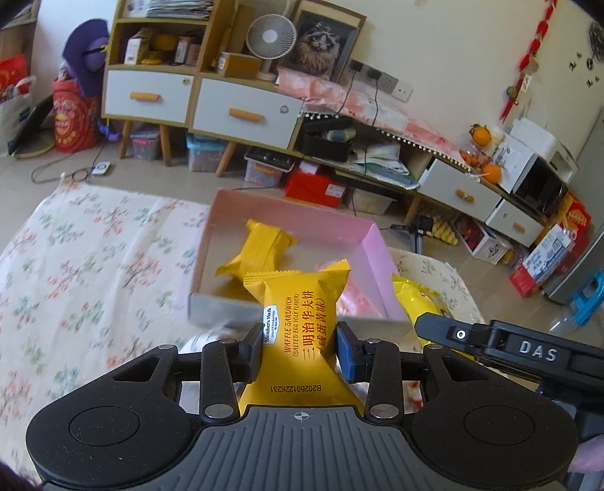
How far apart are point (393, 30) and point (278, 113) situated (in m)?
0.672

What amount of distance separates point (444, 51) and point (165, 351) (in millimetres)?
1460

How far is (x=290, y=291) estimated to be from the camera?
0.146 meters

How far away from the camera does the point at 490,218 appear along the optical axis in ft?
3.868

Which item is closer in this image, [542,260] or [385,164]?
[385,164]

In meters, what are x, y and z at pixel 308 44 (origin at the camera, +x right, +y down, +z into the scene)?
(0.021, -0.878, 0.895)

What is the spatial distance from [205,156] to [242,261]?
2.901 feet

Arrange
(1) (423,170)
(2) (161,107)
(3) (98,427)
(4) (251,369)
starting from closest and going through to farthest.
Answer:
1. (3) (98,427)
2. (4) (251,369)
3. (2) (161,107)
4. (1) (423,170)

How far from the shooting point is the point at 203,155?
1009 mm

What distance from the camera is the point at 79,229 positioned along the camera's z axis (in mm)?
293

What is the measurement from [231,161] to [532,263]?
1.676 metres

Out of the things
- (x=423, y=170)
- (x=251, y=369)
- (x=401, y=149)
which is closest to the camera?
(x=251, y=369)

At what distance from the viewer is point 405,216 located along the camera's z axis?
51.92 inches

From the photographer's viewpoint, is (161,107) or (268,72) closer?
(161,107)

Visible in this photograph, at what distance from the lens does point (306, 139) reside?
3.113 feet

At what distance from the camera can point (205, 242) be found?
31.8cm

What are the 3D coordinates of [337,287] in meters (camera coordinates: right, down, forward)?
(0.019, 0.015, 0.158)

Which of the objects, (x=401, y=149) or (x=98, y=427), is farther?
(x=401, y=149)

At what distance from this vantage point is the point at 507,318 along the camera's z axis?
1.092 meters

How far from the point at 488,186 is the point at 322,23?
40.16 inches

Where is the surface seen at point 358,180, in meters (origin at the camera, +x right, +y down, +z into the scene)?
(0.225, -0.326, 1.097)

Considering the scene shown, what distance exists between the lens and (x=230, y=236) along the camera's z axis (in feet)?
1.235

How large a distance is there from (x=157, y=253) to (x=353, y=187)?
92.6 centimetres
